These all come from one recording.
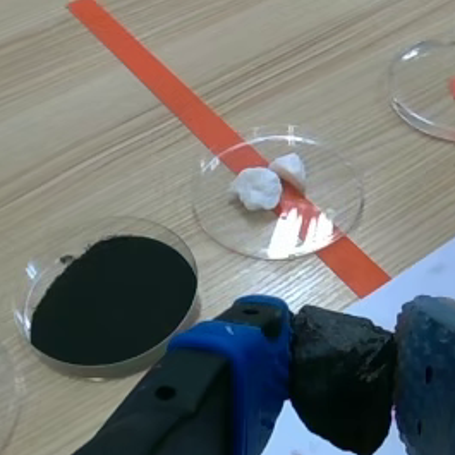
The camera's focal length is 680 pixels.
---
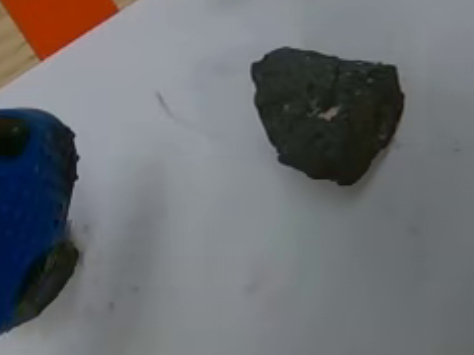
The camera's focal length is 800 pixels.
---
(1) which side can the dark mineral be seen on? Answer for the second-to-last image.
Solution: right
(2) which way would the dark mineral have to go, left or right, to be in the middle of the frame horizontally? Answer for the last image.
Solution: left
